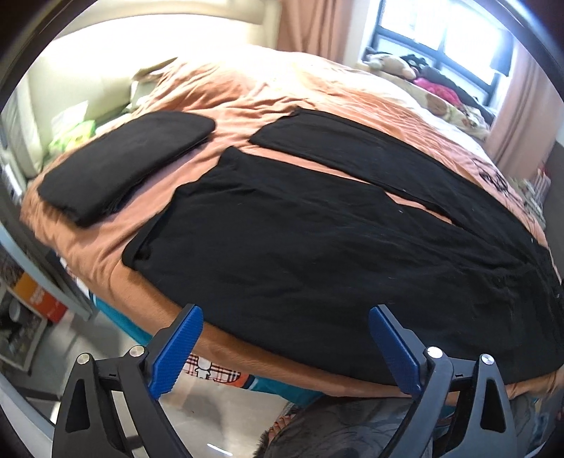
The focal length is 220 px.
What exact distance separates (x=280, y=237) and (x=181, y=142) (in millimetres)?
232

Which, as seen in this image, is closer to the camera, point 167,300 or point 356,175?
point 167,300

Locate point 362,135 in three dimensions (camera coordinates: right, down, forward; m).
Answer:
(0.188, -0.256, 0.440)

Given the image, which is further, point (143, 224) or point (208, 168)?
point (208, 168)

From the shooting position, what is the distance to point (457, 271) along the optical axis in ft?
0.684

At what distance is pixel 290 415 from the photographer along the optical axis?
1.323ft

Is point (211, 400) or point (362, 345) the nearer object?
point (362, 345)

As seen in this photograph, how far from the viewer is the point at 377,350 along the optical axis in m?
0.143

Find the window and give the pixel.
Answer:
(441,39)

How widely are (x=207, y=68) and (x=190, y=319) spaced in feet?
2.017

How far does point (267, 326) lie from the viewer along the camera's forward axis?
0.150m

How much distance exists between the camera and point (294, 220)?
0.755 ft

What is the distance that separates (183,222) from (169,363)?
0.165m

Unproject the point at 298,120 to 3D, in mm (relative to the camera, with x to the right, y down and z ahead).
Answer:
(37, -288, 448)

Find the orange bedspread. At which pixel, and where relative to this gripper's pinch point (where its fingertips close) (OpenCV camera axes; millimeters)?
(268, 92), offset (-40, -465, 375)

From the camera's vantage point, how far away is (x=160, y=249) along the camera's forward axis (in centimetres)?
17.6

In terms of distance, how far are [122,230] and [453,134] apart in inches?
55.97

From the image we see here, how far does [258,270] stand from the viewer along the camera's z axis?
182mm

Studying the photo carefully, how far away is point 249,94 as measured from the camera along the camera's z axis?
1.552 ft
